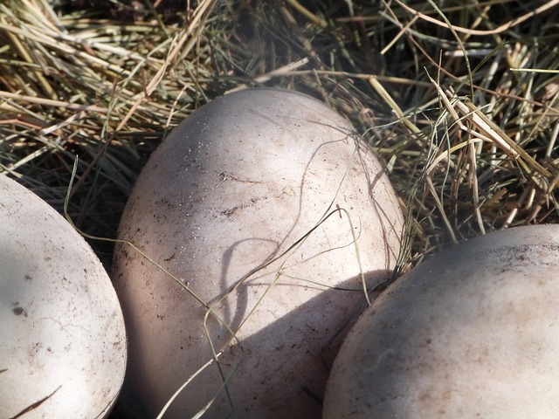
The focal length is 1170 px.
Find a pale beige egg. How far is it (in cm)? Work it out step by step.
Position in the image: (252, 254)
Edge pixels: (189, 416), (307, 97)
Size in the image = √((307 − 189)² + (416 − 97)²) = 340 px
True size ≈ 7.0 cm
Distance = focal length × true size ÷ size in the image = 1170 × 7.0 ÷ 340 = 24.1 cm
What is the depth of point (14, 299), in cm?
21.8
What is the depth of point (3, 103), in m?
0.305
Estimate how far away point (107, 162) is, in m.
0.300
